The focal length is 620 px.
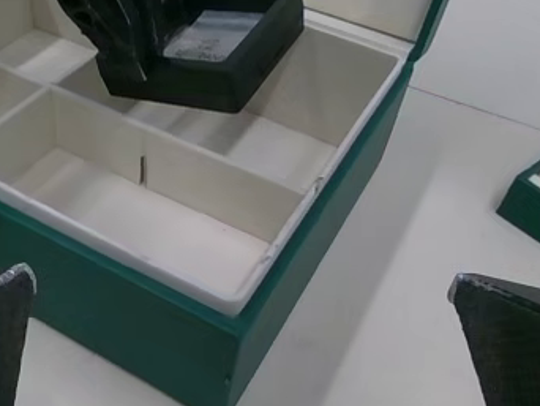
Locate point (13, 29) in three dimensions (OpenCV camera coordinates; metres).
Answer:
(-0.146, -0.099, 0.344)

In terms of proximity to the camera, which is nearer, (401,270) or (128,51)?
(128,51)

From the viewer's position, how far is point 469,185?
1.071 feet

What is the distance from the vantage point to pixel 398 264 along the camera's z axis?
0.28 meters

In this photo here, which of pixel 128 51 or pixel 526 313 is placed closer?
pixel 526 313

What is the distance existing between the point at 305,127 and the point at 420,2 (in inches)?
3.03

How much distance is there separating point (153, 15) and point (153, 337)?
0.13 meters

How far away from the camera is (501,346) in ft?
0.31

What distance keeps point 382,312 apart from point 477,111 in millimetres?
174

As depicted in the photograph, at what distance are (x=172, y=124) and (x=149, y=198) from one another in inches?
2.07

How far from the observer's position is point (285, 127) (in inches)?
12.76

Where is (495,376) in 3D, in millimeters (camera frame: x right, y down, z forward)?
(33, 26, 95)

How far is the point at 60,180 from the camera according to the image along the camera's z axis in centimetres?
27.5

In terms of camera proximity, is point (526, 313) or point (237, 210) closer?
point (526, 313)

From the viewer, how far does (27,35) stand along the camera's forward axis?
0.35 metres

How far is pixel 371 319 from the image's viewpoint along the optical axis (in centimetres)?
25.0

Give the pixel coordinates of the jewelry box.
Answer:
[87,313]

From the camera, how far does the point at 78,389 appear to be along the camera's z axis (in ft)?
0.68
